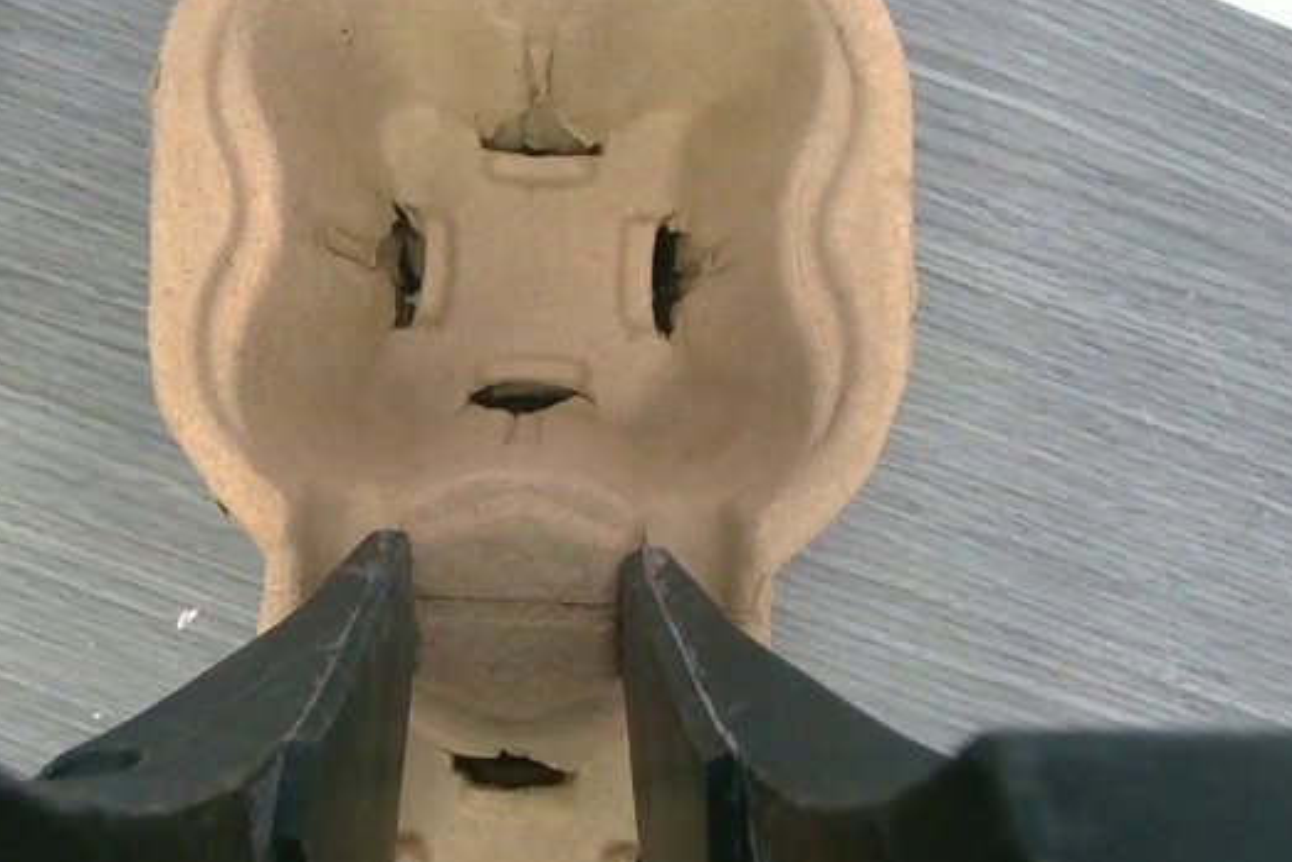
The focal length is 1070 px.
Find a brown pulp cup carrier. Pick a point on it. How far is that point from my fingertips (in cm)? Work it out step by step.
Where the fingertips would meet: pixel (518, 568), depth ≈ 14.9 cm
Brown pulp cup carrier: pixel (534, 287), depth ≈ 17.8 cm
Ahead = object depth - fingertip depth = 17.8 - 14.9 = 2.9 cm
Right of the fingertips ≈ 0.2 cm
Down from the fingertips ≈ -4.3 cm
Total distance = sqrt(ahead^2 + right^2 + down^2) = sqrt(2.9^2 + 0.2^2 + (-4.3)^2) = 5.2 cm
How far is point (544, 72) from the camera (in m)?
0.166
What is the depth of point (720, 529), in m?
0.149
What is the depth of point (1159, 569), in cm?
22.9
